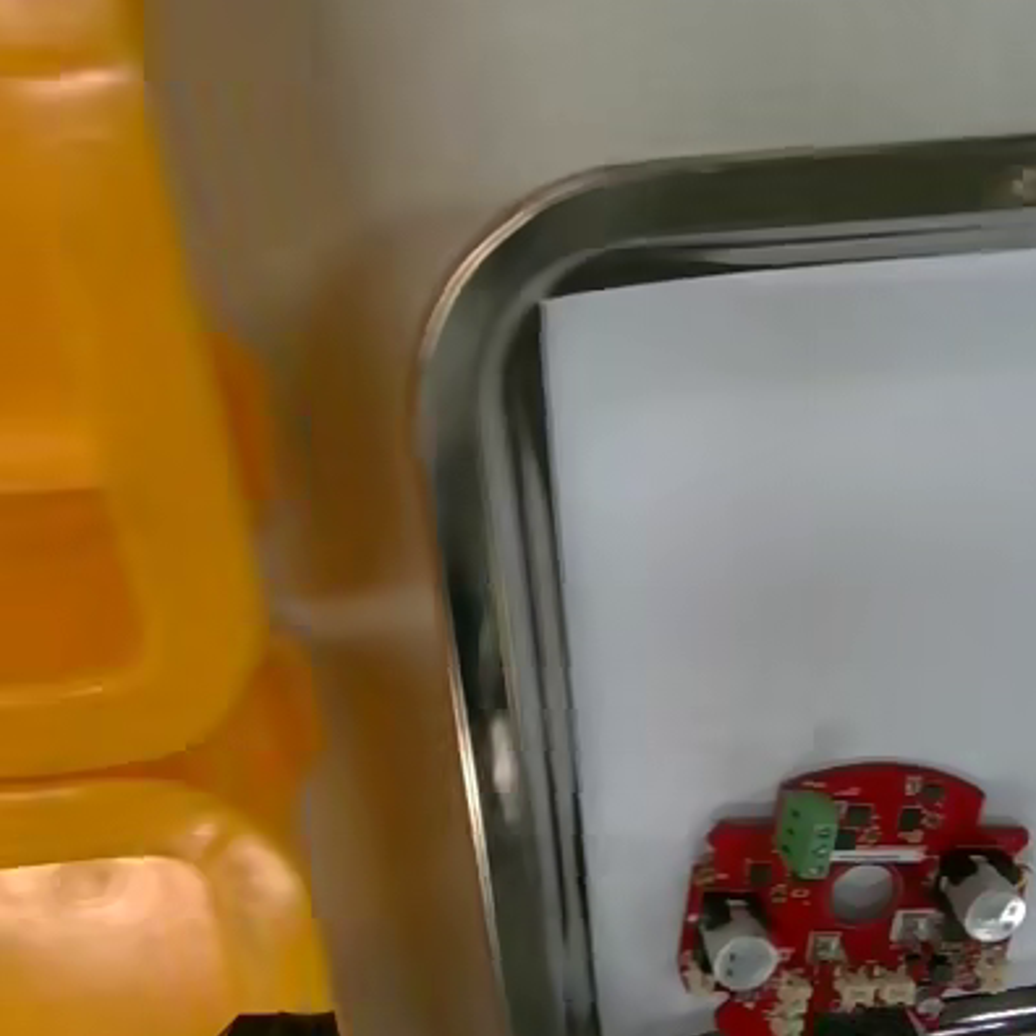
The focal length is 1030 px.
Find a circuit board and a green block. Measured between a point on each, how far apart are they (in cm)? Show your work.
Circuit board: pixel (846, 888), depth ≈ 26.3 cm
Green block: pixel (807, 825), depth ≈ 23.7 cm
Difference across the image ≈ 2.8 cm
Depth difference = 26.3 − 23.7 = 2.6 cm
Straight-line distance = √(difference across the image² + depth difference²) = √(2.8² + 2.6²) = 3.8 cm
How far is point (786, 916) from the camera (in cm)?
25.8
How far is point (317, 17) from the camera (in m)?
0.170
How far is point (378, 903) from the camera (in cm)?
25.3
